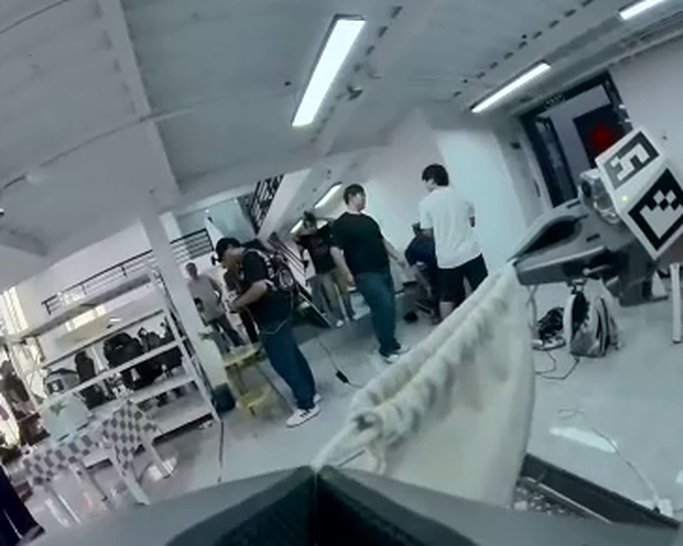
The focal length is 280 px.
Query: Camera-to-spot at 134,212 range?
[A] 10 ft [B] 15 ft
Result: A
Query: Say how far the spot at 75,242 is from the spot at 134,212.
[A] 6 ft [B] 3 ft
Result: B
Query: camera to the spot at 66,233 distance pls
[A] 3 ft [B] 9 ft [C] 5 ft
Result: B
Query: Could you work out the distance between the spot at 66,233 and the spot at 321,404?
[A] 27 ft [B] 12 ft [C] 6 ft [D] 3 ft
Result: B
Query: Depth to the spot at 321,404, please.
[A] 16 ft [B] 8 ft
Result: B
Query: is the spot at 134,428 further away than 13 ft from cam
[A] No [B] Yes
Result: A
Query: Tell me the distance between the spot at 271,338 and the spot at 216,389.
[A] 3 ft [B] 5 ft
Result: B
